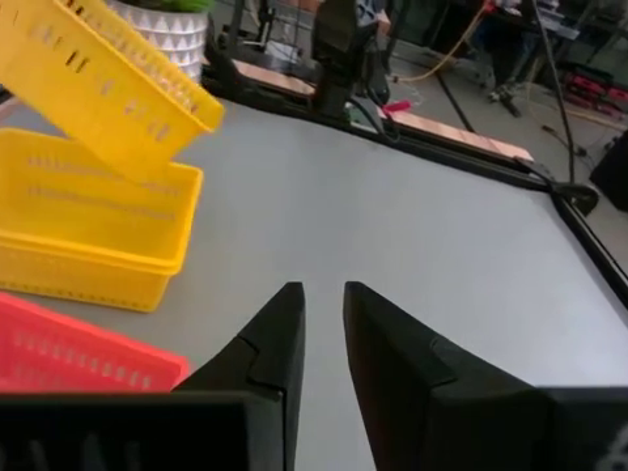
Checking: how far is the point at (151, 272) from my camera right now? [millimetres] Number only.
257

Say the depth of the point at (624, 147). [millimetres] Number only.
3129

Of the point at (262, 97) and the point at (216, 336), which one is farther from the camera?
point at (262, 97)

